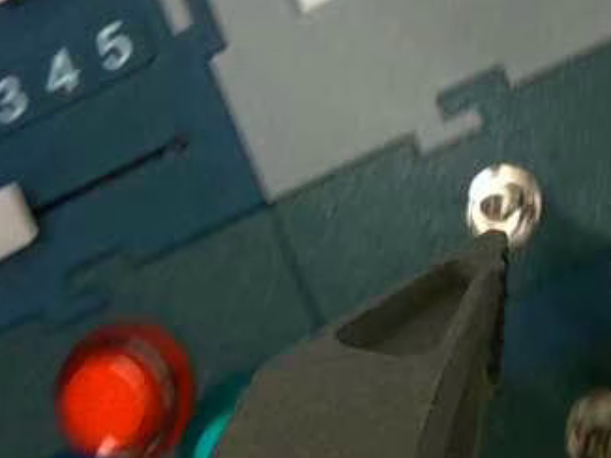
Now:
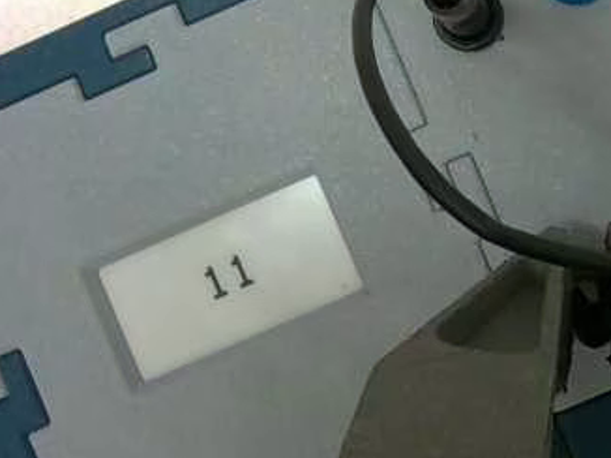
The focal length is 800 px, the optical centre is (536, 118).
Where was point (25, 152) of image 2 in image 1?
out of view
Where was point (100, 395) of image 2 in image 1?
[269, 21]
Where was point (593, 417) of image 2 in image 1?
out of view
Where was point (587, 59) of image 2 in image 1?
out of view
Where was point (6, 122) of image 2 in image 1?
out of view
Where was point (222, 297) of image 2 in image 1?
out of view
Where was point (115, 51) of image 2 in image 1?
out of view
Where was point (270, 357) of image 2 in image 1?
out of view
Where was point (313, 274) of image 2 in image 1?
out of view
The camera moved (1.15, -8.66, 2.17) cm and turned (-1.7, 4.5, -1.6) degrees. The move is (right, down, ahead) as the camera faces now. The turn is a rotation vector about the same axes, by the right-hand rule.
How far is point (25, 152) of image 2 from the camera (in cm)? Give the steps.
Same point in image 1: out of view, so can't triangulate
Estimated depth ≈ 16.1 cm
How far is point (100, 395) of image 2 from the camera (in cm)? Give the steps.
Same point in image 1: (269, 21)
Lens distortion: small
With the camera's turn undone = (269, 21) rotated by (1.7, -4.5, 1.6) degrees = (199, -15)
Parallax in y = -15 - 395 = -410 px
Pixels from centre = -15 - 118 = -133 px
Depth = (focal length × move down - pixels from centre × move ahead) / parallax = (800 × (-8.66) - (-133) × 2.17) / (-410) = (-6928 - (-288.61)) / (-410) = -6639.39 / (-410) = 16.2 cm
